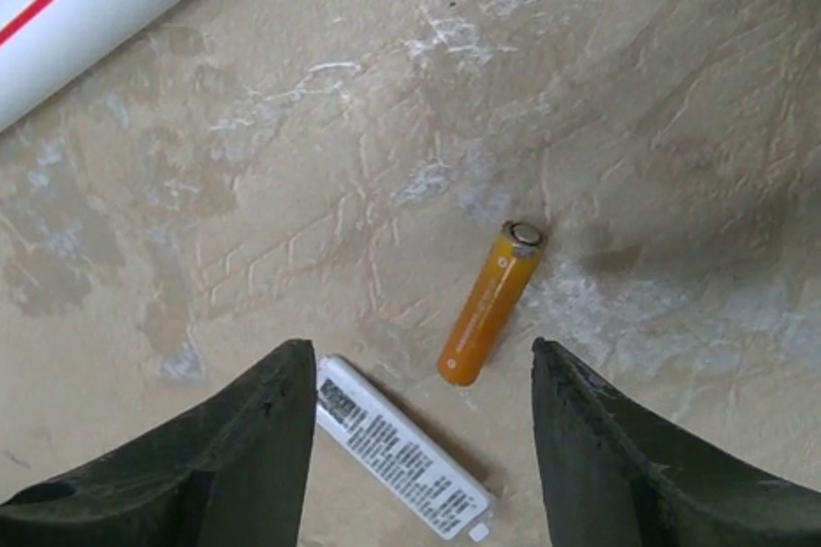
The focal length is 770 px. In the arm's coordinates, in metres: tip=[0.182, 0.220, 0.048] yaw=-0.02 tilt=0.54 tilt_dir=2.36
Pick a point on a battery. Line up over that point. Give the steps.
Battery: pixel (491, 303)
Where the gripper would land: (466, 303)
Offset right in the image ≈ 0.006 m
Offset up in the image ≈ 0.001 m
Image right, in the arm's axes = (cos(yaw), sin(yaw)) = (cos(-0.02), sin(-0.02)) = (1.000, -0.020)
Image up, in the arm's axes = (-sin(yaw), cos(yaw)) = (0.020, 1.000)
Move = offset right × image right + offset up × image up = 0.006 × (1.000, -0.020) + 0.001 × (0.020, 1.000) = (0.006, 0.001) m
Target = tip + move = (0.182, 0.220) + (0.006, 0.001) = (0.188, 0.221) m
Length of the move = √(0.006² + 0.001²) = 0.006 m
Lined up to begin with (within 0.02 m)? 0.006 < 0.02, so yes
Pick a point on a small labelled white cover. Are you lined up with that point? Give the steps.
Small labelled white cover: pixel (401, 449)
Where the gripper would land: (466, 303)
Offset right in the image ≈ -0.019 m
Offset up in the image ≈ -0.051 m
Image right, in the arm's axes = (cos(yaw), sin(yaw)) = (cos(-0.02), sin(-0.02)) = (1.000, -0.020)
Image up, in the arm's axes = (-sin(yaw), cos(yaw)) = (0.020, 1.000)
Move = offset right × image right + offset up × image up = -0.019 × (1.000, -0.020) + (-0.051) × (0.020, 1.000) = (-0.020, -0.051) m
Target = tip + move = (0.182, 0.220) + (-0.020, -0.051) = (0.162, 0.169) m
Length of the move = √((-0.020)² + (-0.051)²) = 0.055 m
Lined up (within 0.02 m)? 0.055 ≥ 0.02, so no
